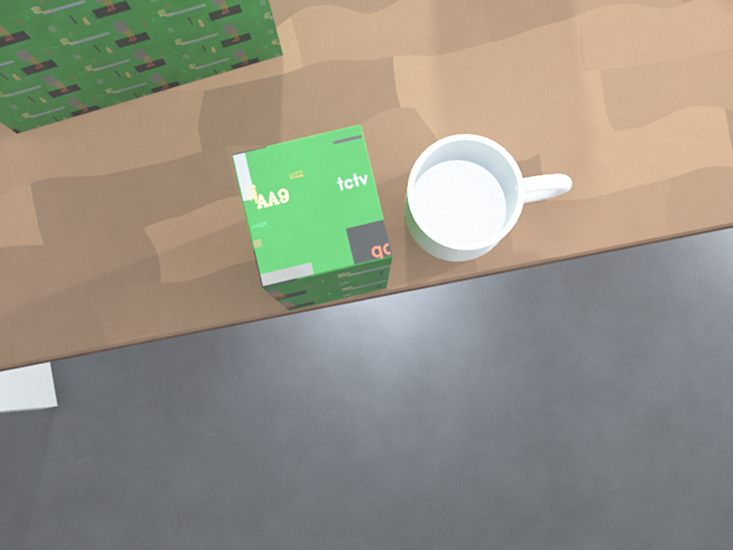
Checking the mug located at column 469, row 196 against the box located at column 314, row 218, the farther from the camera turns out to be the mug.
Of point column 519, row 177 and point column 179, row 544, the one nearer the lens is point column 519, row 177.
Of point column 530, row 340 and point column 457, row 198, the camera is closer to point column 457, row 198.
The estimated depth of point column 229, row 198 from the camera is 82.6 centimeters.
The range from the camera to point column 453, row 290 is 159.8 centimeters.
